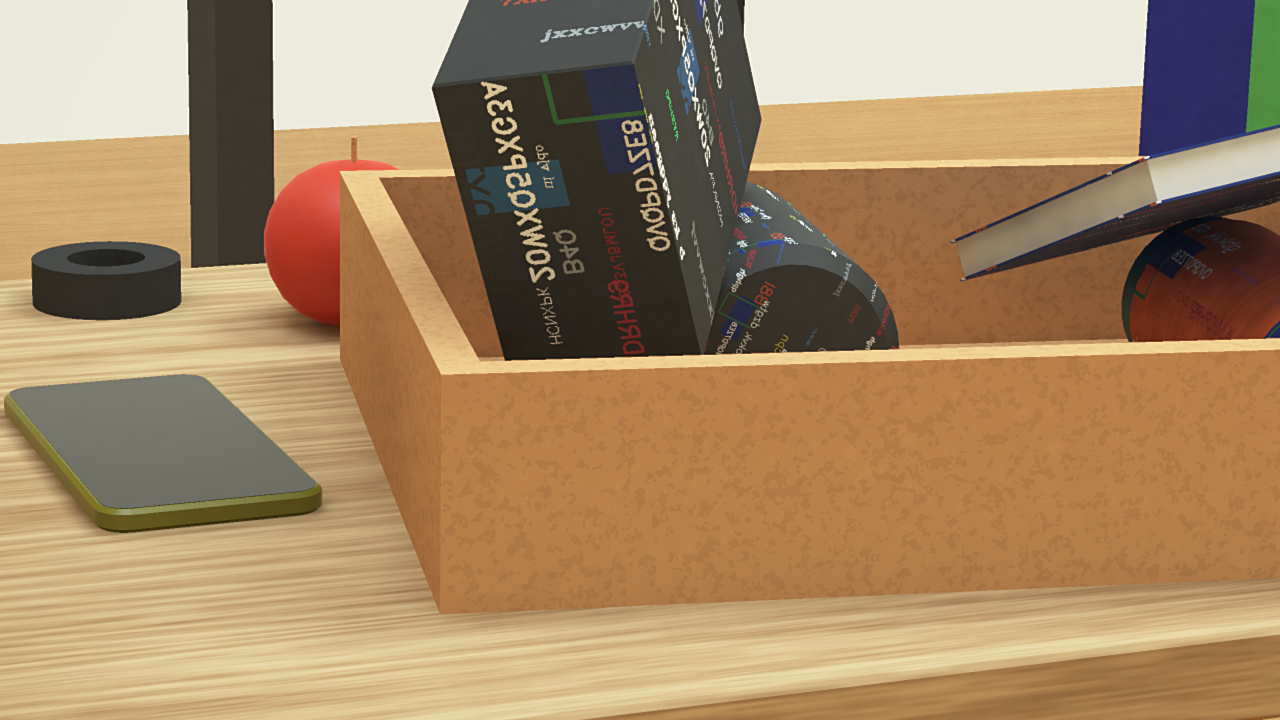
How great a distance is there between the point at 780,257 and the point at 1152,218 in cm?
13.8

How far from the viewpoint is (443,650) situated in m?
0.95

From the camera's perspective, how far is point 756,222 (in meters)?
1.13

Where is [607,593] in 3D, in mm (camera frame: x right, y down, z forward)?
(-10, 71, 989)

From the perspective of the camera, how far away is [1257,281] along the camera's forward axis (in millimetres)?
1125

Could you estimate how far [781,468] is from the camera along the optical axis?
98.9 cm

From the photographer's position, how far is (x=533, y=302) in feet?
3.43

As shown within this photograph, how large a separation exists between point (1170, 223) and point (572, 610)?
0.34 m

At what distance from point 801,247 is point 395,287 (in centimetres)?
13.9

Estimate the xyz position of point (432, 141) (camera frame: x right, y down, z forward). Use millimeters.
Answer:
(-364, -383, 5702)

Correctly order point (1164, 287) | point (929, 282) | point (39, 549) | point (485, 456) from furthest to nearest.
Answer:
point (929, 282)
point (1164, 287)
point (39, 549)
point (485, 456)

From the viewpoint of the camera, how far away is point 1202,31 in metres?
4.21

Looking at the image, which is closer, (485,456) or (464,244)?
(485,456)

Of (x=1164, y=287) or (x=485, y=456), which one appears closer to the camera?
(x=485, y=456)

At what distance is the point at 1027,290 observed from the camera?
1297 millimetres

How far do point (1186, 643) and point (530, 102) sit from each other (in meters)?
0.26

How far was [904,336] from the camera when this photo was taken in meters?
1.29
